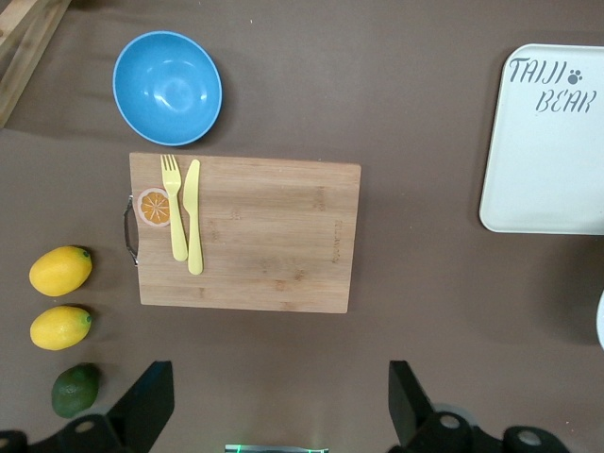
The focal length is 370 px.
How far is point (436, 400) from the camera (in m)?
0.652
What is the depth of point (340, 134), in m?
0.523
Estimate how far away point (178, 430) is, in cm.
65.6
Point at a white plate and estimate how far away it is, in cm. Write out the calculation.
Location: (544, 181)
Edges: (541, 232), (546, 44)
Span in pixels = √((546 − 541)² + (232 − 44)²) = 188 px
Physical span ≈ 26.9 cm
Depth = focal length × physical span ÷ span in pixels = 370 × 26.9 ÷ 188 = 52.9 cm
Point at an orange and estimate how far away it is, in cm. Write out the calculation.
Location: (154, 209)
Edges: (153, 188), (153, 226)
Span in pixels = 226 − 188 = 38 px
Physical span ≈ 5.6 cm
Depth = focal length × physical span ÷ span in pixels = 370 × 5.6 ÷ 38 = 54.5 cm
